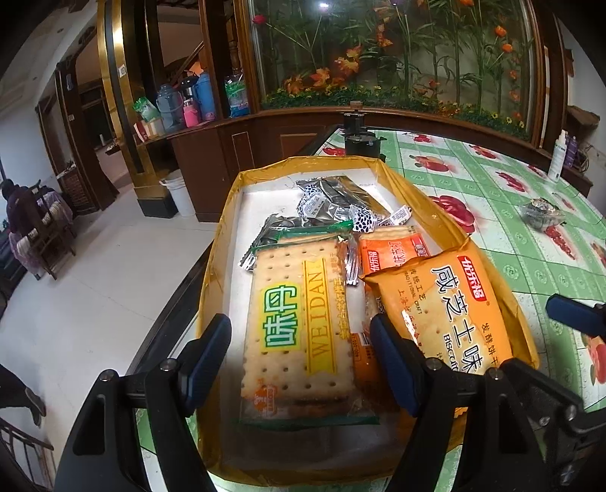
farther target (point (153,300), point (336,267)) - Point (153,300).
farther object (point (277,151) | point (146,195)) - Point (146,195).
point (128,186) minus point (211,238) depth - 1.3 m.
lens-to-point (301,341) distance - 0.1 m.
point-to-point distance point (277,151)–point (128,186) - 3.1 m.
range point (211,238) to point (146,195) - 0.9 m.
